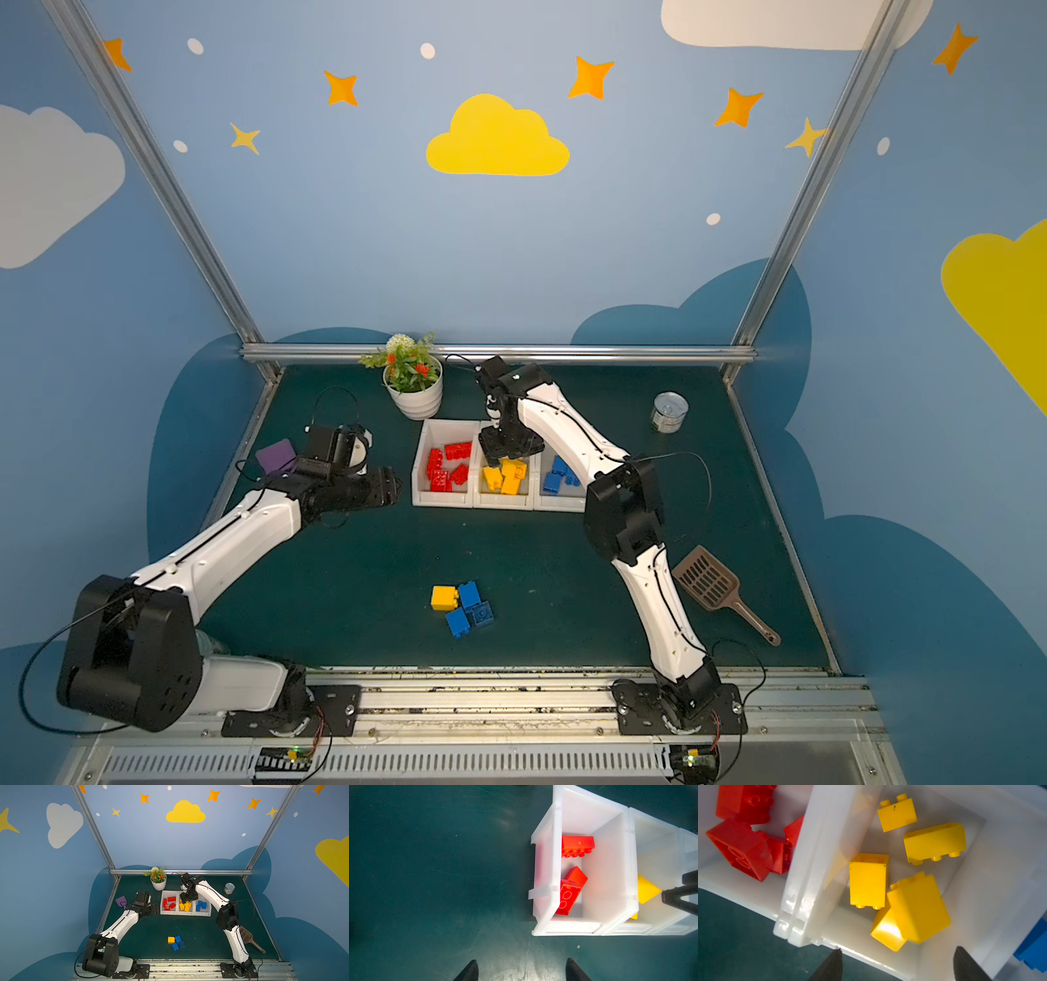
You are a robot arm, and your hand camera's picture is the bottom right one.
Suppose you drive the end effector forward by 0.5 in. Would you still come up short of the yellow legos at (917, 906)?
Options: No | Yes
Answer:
Yes
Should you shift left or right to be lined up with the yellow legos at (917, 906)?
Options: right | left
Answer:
right
